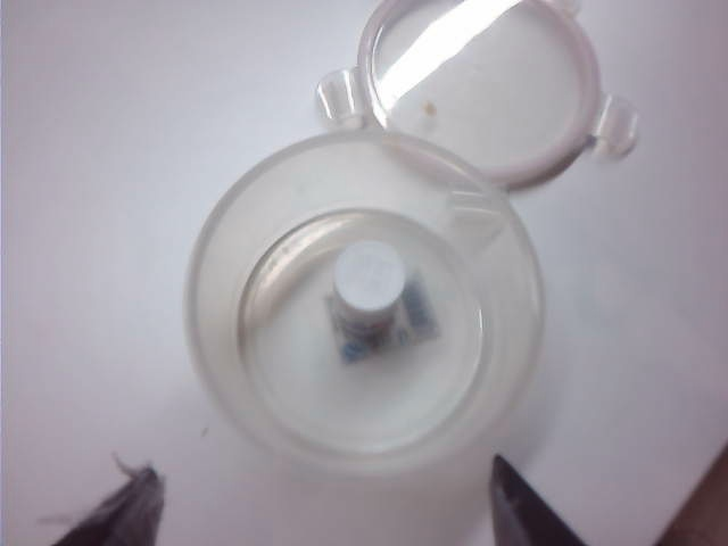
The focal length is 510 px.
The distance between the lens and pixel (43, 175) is 30.2 centimeters.
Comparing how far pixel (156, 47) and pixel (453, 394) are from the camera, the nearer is pixel (453, 394).
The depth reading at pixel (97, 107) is 31.7 centimeters.
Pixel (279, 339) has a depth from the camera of 28.4 centimeters.
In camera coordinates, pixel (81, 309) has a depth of 28.2 centimeters.
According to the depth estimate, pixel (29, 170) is 30.3 centimeters from the camera.
